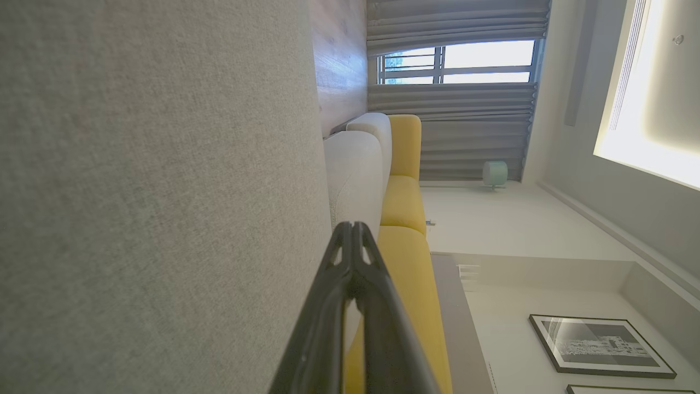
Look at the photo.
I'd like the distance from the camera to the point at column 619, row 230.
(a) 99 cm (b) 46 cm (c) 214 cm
(c) 214 cm
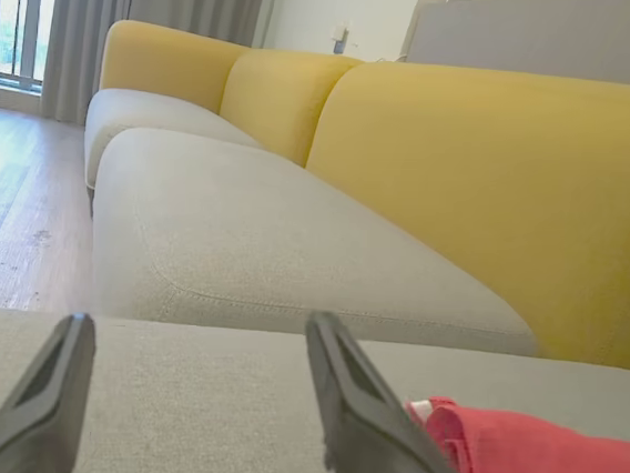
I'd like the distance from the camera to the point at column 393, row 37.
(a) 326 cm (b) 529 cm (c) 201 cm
(c) 201 cm
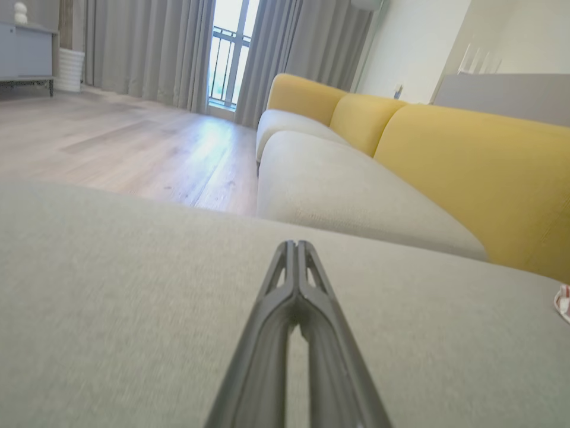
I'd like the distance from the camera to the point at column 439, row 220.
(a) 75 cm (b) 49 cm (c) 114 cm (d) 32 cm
(a) 75 cm
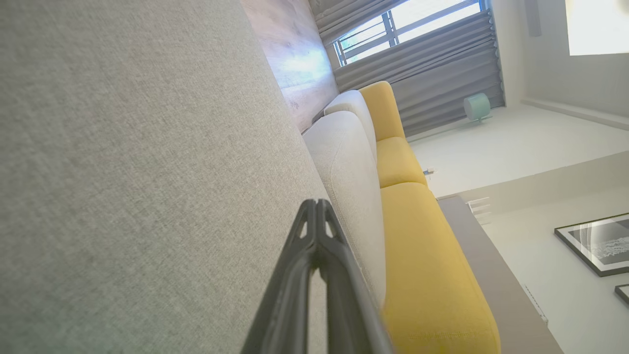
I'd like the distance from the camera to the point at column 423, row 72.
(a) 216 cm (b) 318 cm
(b) 318 cm
